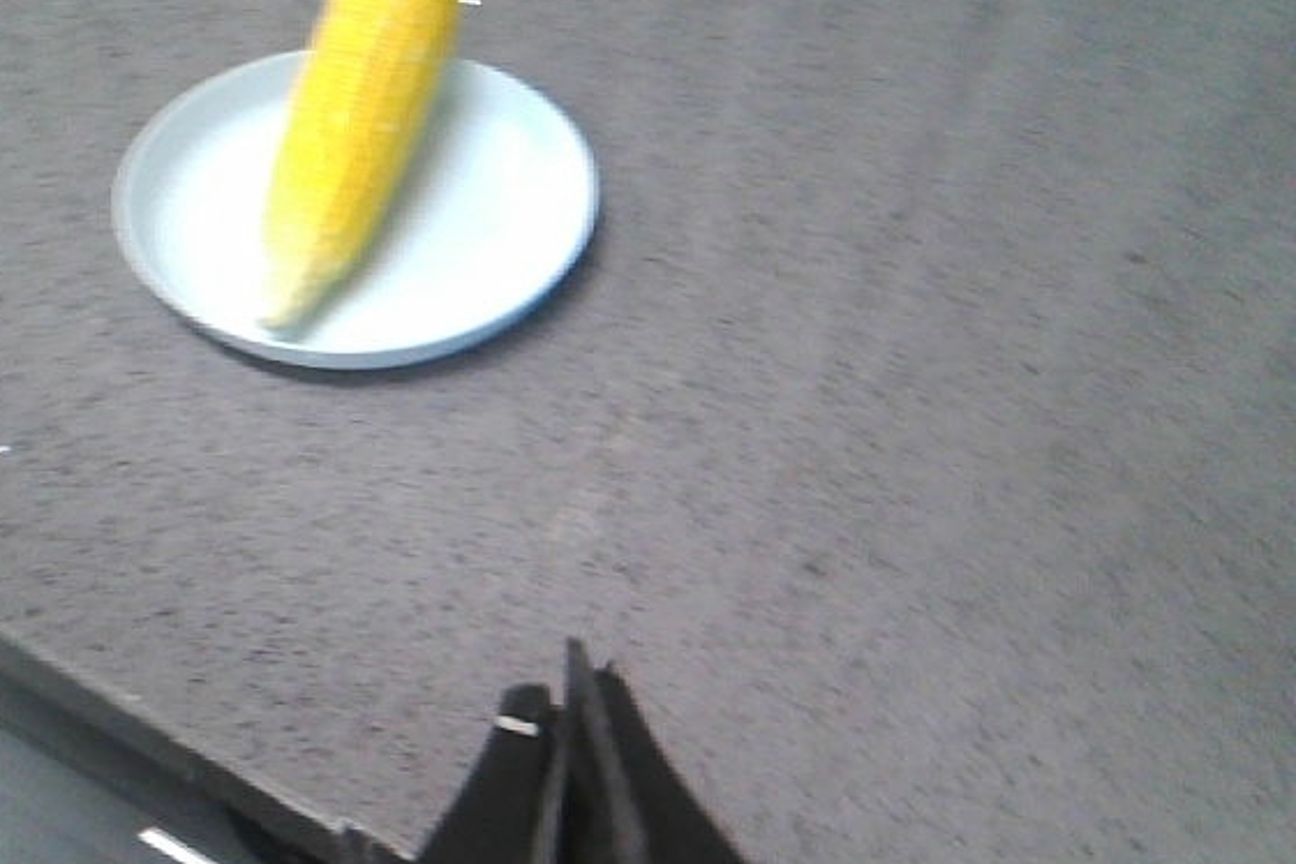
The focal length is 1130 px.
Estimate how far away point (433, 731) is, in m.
0.331
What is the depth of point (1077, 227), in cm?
48.7
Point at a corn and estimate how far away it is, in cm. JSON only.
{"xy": [389, 15], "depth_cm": 44.9}
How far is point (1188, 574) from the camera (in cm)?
38.2
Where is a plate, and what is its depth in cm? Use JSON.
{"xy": [493, 216], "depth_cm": 46.7}
